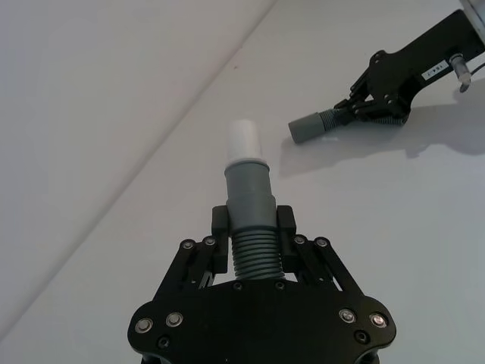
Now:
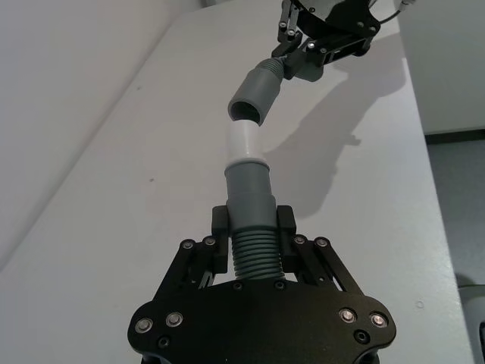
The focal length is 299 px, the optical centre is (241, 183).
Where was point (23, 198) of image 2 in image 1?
[127, 162]
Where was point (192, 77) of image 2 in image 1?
[292, 61]
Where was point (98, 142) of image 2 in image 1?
[195, 118]
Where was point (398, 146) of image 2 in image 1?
out of view
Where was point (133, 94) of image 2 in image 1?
[232, 74]
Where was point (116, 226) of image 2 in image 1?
[202, 201]
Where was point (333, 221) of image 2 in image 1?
[436, 239]
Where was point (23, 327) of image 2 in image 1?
[117, 276]
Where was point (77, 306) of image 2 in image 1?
[161, 269]
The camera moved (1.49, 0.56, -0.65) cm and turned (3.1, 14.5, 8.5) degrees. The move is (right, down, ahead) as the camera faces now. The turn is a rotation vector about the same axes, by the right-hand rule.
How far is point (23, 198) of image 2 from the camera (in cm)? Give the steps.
Match in image 1: (127, 162)
Lens distortion: small
With the camera's turn undone = (127, 162) rotated by (-3.1, -14.5, -8.5) degrees = (28, 202)
Shift in x = 28 - 23 = 5 px, too small to triangulate
Depth by eye ~ 42.9 cm
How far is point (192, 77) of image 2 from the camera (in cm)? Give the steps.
Match in image 1: (292, 61)
Lens distortion: small
With the camera's turn undone = (292, 61) rotated by (-3.1, -14.5, -8.5) degrees = (199, 79)
Shift in x = 199 - 192 = 7 px, too small to triangulate
Depth by eye ~ 56.8 cm
